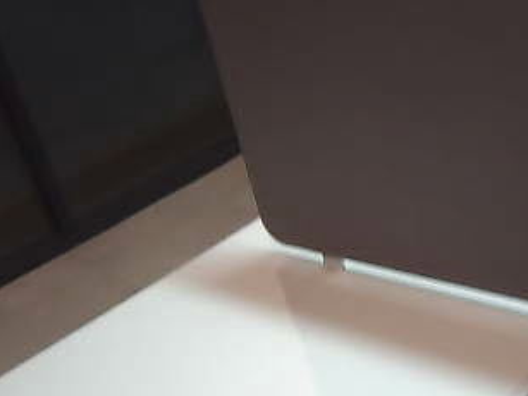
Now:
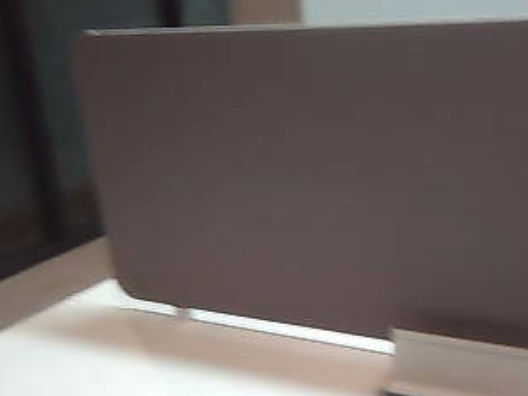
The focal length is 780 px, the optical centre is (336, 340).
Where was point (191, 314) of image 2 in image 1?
[344, 263]
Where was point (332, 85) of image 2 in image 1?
[488, 4]
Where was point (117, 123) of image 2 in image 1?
[250, 57]
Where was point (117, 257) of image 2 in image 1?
[259, 198]
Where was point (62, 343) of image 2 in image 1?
[211, 298]
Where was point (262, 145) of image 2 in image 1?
[406, 81]
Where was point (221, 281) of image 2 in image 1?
[369, 233]
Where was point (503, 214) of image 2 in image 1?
out of view
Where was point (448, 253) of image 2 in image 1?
out of view
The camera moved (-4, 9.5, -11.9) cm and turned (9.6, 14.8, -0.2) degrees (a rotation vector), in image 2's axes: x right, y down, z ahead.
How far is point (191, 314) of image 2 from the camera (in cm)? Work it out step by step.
In image 1: (344, 263)
Lens distortion: small
Without the rotation = (344, 263) rotated by (-9.6, -14.8, 0.2) degrees = (138, 394)
Parallax in y = 394 - 314 = 80 px
Pixels from centre = 394 - 340 = 54 px
Depth = (focal length * move down - pixels from centre * move ahead) / parallax = (780 * 9.5 - 54 * (-11.9)) / 80 = (7410 - (-642.6)) / 80 = 8052.6 / 80 = 100.7 cm
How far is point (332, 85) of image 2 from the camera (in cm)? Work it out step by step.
In image 1: (488, 4)
Lens distortion: small
Without the rotation = (488, 4) rotated by (-9.6, -14.8, 0.2) degrees = (282, 154)
Parallax in y = 154 - 85 = 69 px
Pixels from centre = 154 - 340 = -186 px
Depth = (focal length * move down - pixels from centre * move ahead) / parallax = (780 * 9.5 - (-186) * (-11.9)) / 69 = (7410 - 2213.4) / 69 = 5196.6 / 69 = 75.3 cm
